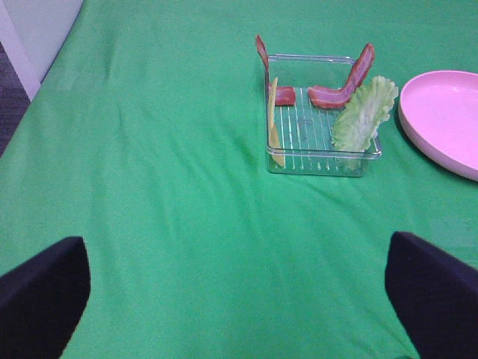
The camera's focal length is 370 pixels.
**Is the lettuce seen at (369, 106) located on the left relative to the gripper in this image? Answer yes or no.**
No.

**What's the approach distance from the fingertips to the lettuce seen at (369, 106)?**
0.348 meters.

